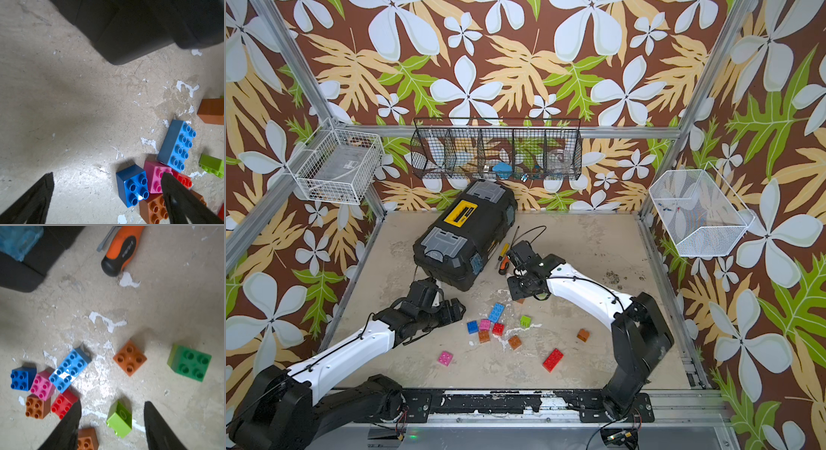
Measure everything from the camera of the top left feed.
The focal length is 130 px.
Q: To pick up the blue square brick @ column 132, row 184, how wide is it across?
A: 3.5cm
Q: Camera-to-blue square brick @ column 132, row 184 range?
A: 14.0cm
